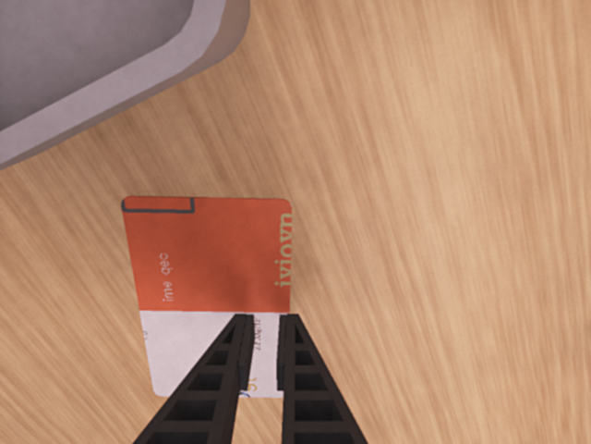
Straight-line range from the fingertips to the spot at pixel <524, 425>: 0.13 m.
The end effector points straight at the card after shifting 0.02 m left and 0.01 m up.
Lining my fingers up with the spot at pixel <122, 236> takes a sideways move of 0.05 m left.
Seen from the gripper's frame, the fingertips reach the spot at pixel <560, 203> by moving 0.09 m right, 0.04 m up and 0.01 m forward.
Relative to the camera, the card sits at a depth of 0.13 m.
